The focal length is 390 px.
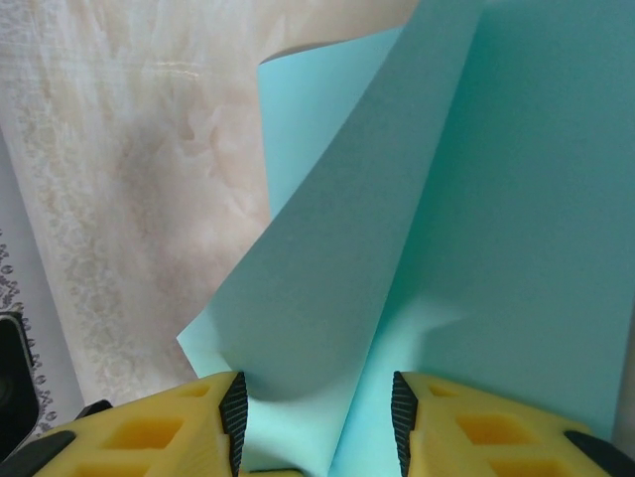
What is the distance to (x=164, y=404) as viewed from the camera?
7.3 cm

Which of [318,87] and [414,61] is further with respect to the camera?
[318,87]

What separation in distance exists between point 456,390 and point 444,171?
0.146 ft

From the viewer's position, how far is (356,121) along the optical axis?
0.074 metres

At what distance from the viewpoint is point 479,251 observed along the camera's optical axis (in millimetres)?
79

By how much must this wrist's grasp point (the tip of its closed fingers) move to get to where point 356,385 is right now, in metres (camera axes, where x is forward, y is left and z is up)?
(0.010, -0.010, -0.002)

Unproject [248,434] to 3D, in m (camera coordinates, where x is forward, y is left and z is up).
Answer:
(0.116, 0.021, -0.057)

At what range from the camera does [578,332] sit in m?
0.069

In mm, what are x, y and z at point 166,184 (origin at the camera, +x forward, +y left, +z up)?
(185, 72, 28)

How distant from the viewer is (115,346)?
34.4 cm

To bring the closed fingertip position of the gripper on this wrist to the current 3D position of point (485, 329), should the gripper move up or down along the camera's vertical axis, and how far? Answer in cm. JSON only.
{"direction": "up", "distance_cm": 1.7}

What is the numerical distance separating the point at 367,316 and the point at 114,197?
0.218 metres

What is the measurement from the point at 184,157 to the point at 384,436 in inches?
5.14

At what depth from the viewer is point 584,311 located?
68mm

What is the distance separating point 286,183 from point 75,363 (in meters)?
0.600

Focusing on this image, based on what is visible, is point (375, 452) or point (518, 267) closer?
point (518, 267)

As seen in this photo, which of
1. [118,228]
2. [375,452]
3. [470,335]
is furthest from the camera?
[118,228]

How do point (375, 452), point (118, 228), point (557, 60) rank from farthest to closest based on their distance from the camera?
point (118, 228) → point (375, 452) → point (557, 60)

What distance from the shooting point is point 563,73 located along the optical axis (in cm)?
6.3

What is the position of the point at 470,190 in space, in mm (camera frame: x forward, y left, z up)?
(78, -31, 10)

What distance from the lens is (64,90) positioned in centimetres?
27.9

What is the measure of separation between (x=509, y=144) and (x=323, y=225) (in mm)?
38

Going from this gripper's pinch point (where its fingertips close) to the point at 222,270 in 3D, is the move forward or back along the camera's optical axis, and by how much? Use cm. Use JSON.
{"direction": "forward", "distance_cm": 7.0}

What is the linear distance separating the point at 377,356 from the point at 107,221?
23.9 cm

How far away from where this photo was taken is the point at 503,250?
7.6 centimetres

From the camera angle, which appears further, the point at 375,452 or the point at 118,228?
the point at 118,228

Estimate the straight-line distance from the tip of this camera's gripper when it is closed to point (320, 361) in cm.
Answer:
0.7
